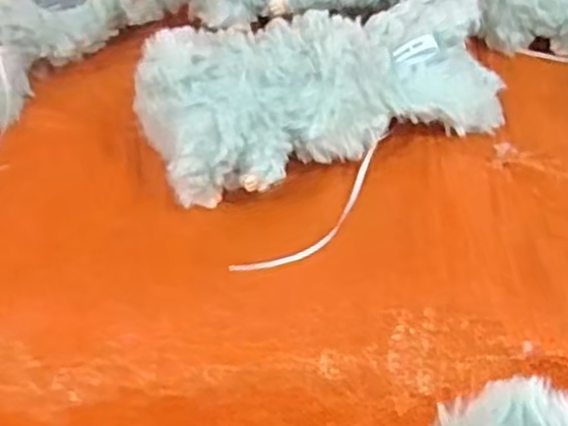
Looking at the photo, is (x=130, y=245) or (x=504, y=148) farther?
(x=504, y=148)

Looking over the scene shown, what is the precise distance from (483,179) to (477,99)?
0.170 ft

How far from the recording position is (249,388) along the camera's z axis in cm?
36.5

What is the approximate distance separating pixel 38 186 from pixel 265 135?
0.457 ft

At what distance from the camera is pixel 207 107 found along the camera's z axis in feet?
1.36

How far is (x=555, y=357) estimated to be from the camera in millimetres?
357

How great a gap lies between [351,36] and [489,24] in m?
0.14

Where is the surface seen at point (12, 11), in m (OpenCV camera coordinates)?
(-0.168, -0.125, 0.490)

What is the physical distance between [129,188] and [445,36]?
0.709 feet

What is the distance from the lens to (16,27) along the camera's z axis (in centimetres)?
49.2

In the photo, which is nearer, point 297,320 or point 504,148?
point 297,320

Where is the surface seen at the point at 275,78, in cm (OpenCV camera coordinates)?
(-0.4, -7.5, 43.5)

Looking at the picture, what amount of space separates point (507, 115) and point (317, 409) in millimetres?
241

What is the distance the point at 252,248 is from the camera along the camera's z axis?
1.370 feet

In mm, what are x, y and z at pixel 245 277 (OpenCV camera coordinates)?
(-19, 33, 403)

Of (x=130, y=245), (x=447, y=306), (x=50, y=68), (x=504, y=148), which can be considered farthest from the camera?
(x=50, y=68)

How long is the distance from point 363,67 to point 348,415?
0.20m

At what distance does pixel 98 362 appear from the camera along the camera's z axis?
36.9 centimetres

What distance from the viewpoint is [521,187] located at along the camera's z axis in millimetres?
460

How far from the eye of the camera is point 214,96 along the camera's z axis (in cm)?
41.6

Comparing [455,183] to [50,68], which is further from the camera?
[50,68]

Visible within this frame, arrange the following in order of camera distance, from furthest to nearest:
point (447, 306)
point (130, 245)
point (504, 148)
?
point (504, 148), point (130, 245), point (447, 306)

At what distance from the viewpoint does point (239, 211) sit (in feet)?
1.46
